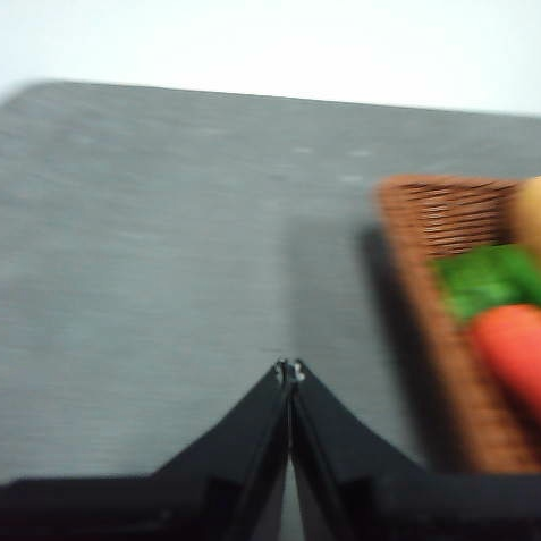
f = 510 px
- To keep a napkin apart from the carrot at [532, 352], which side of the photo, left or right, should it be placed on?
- left
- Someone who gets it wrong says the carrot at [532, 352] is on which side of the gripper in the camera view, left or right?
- left
